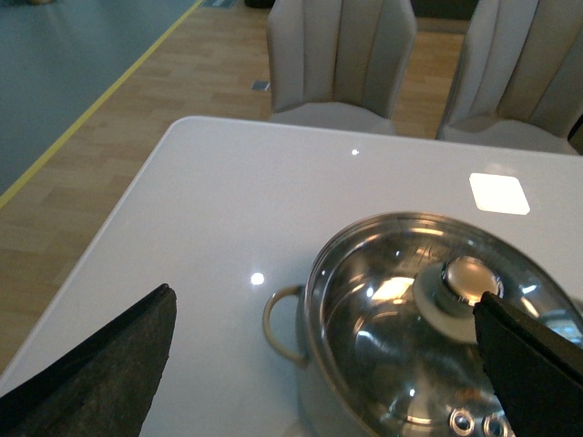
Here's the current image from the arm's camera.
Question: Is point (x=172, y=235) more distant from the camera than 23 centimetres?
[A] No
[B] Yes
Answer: B

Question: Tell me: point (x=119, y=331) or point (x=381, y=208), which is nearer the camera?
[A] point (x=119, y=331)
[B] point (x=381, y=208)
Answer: A

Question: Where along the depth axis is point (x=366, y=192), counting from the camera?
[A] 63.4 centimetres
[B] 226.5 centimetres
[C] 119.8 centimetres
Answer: A

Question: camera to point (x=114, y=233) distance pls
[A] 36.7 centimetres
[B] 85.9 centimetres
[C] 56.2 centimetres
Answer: C

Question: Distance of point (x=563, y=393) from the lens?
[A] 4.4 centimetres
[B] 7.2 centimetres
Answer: B

